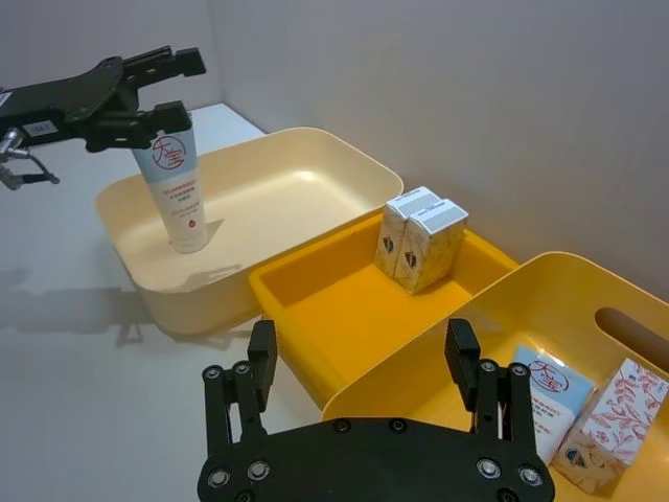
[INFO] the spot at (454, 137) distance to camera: 45.4 centimetres
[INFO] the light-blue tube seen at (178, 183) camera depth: 48.1 centimetres
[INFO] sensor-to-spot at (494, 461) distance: 11.1 centimetres
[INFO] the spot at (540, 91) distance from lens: 35.6 centimetres
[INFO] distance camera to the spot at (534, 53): 34.8 centimetres
